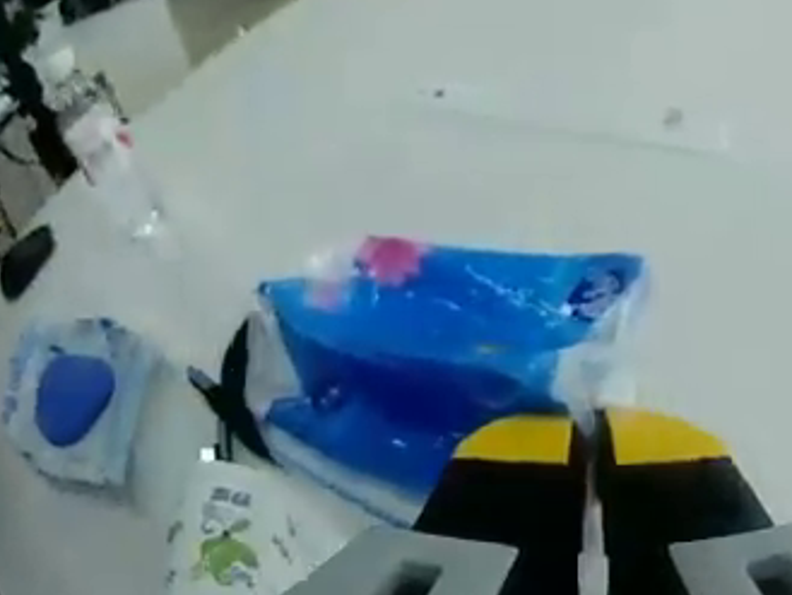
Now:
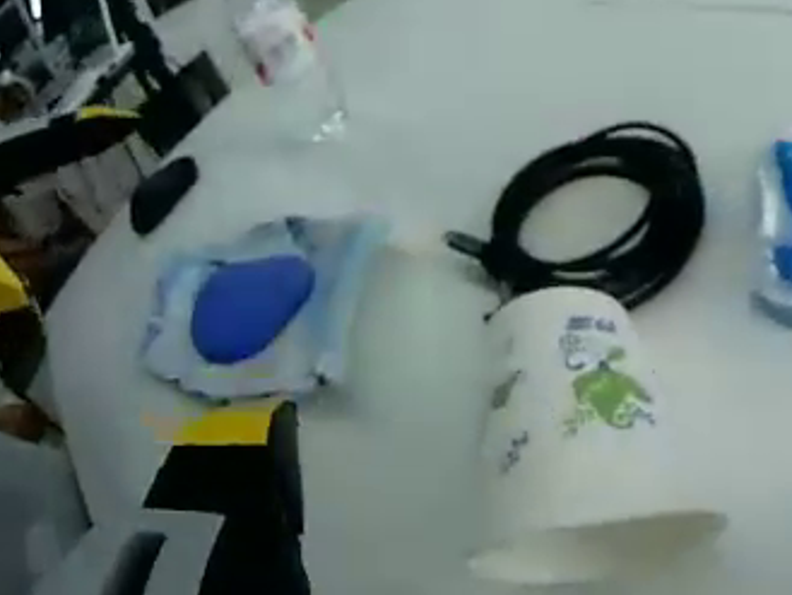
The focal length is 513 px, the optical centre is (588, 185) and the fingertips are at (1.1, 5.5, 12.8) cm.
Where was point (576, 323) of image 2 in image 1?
[218, 494]
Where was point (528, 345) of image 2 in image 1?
[188, 504]
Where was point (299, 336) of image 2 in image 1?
[101, 435]
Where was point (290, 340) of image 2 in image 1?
[95, 437]
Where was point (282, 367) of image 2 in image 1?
[90, 459]
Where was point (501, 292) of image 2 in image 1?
[223, 428]
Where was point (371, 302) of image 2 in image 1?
[153, 411]
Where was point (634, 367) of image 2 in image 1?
[253, 535]
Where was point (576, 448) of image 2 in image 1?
[192, 593]
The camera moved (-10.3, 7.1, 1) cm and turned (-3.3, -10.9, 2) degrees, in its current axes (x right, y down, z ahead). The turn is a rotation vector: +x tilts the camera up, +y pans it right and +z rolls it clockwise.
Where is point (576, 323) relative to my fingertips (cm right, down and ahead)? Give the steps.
Match in image 1: (218, 494)
Lens distortion: too large to triangulate
Depth by eye ~ 14.5 cm
Right of the camera = (x - centre x) * depth / focal length = (576 - 588) * 14.5 / 513 = -0.3 cm
Down from the camera = (y - centre y) * depth / focal length = (323 - 185) * 14.5 / 513 = 3.9 cm
Offset = (right, down, depth) - fingertips = (-0.3, 3.9, 14.5) - (1.1, 5.5, 12.8) = (-1.4, -1.6, 1.7) cm
If I closed now, would that point be between the fingertips? no
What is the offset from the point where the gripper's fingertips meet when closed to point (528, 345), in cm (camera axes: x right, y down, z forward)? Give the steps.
Match in image 1: (188, 504)
Lens distortion: too large to triangulate
Depth by eye ~ 14.0 cm
Right of the camera ~ -1.7 cm
Down from the camera ~ 4.6 cm
Offset = (right, down, depth) - fingertips = (-1.7, 4.6, 14.0) - (1.1, 5.5, 12.8) = (-2.8, -0.9, 1.2) cm
If I closed now, would that point be between the fingertips? maybe
